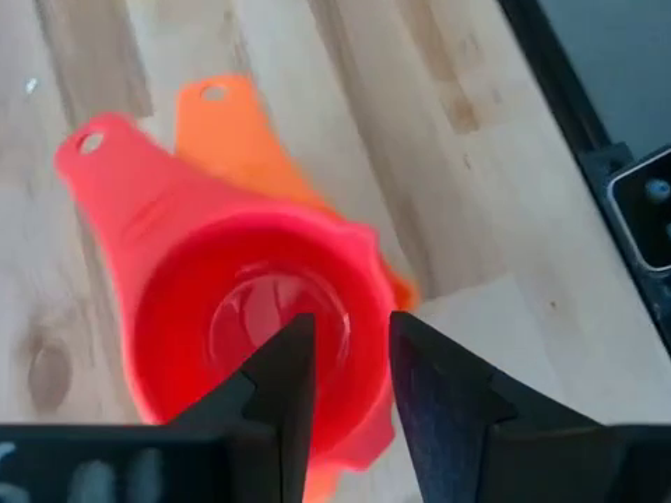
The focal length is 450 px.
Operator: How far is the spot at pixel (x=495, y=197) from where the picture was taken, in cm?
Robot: Approximately 21.2 centimeters.
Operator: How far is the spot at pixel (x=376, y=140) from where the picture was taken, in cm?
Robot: Approximately 21.5 centimeters.
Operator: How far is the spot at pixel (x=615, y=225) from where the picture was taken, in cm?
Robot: Approximately 20.7 centimeters.
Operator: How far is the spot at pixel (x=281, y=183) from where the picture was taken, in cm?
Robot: Approximately 14.8 centimeters.
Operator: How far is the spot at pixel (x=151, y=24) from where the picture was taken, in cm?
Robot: Approximately 22.2 centimeters.
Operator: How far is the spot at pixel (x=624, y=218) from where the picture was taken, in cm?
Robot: Approximately 20.0 centimeters.
